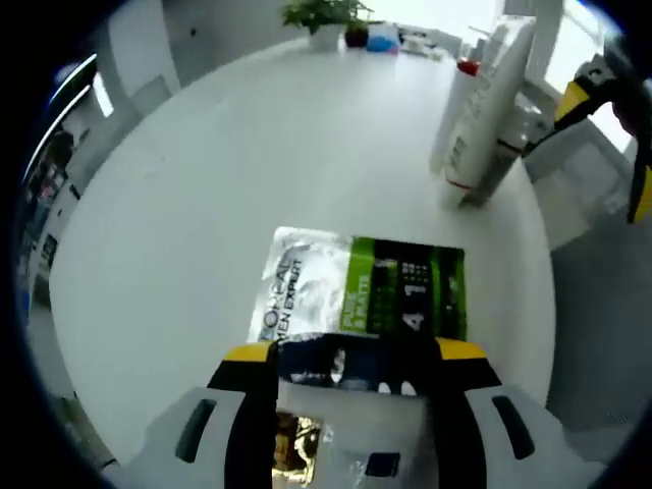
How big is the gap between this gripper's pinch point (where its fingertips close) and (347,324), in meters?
0.017

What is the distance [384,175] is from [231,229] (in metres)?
0.157

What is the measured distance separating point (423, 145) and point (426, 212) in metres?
0.114

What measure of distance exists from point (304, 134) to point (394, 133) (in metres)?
0.117

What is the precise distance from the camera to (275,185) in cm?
20.2

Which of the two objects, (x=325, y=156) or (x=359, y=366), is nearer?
(x=359, y=366)

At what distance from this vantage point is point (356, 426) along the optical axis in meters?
0.109

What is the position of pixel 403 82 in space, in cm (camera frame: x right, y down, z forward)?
(13.1, -38.5, 37.0)

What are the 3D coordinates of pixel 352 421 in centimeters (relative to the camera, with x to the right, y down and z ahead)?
(0.4, 11.3, 11.1)

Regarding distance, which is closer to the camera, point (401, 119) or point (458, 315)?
point (458, 315)

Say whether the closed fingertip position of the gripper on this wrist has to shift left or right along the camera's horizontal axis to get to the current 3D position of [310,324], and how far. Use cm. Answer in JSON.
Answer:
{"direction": "left", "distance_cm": 2.2}

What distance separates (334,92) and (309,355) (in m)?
0.409

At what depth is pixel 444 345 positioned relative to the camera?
9.3 centimetres

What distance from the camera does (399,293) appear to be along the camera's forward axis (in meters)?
0.151

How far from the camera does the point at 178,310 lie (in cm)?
14.2

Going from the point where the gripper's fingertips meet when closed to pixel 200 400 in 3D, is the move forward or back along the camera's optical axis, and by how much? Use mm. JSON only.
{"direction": "back", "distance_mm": 74}

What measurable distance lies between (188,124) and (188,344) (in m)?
0.433

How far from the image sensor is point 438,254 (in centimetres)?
16.5

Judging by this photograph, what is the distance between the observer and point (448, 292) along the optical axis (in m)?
0.150

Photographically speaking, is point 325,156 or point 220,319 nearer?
point 220,319

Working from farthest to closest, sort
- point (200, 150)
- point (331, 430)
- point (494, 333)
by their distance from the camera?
1. point (200, 150)
2. point (494, 333)
3. point (331, 430)

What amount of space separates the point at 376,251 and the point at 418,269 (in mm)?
35

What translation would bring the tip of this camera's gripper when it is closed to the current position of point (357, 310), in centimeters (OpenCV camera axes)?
(1.0, -0.9, 2.1)

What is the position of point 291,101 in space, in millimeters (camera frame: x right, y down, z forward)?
(-95, -261, 304)

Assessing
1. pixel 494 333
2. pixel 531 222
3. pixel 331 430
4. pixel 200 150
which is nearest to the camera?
pixel 331 430

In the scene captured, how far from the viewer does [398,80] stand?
1.221 feet

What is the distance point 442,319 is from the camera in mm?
141
